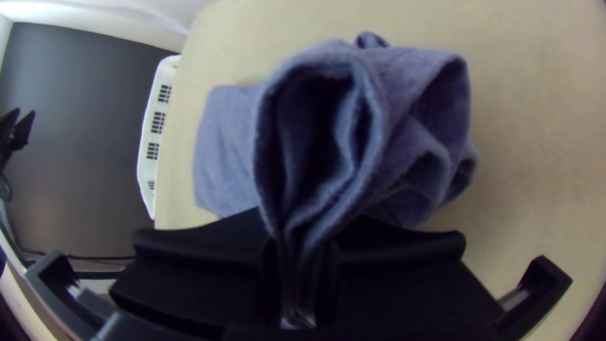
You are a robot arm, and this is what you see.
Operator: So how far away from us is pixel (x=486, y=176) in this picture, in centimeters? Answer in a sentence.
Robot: Pixel (x=486, y=176) appears at a camera distance of 10.4cm.
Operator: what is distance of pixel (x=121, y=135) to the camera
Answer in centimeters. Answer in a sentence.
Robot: The distance between the lens and pixel (x=121, y=135) is 103.8cm.
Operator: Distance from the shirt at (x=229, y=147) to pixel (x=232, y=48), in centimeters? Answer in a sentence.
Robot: Measured in 3D, the distance from pixel (x=232, y=48) to the shirt at (x=229, y=147) is 19.8cm.
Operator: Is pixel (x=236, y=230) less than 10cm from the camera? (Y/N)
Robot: Y.
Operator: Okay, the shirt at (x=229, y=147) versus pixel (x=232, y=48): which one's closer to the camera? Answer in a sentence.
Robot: Comparing the shirt at (x=229, y=147) and pixel (x=232, y=48), the smaller distance from the camera belongs to the shirt at (x=229, y=147).
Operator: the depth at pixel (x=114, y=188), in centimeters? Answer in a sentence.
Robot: Along the camera's viewing axis, pixel (x=114, y=188) is 105.1cm out.
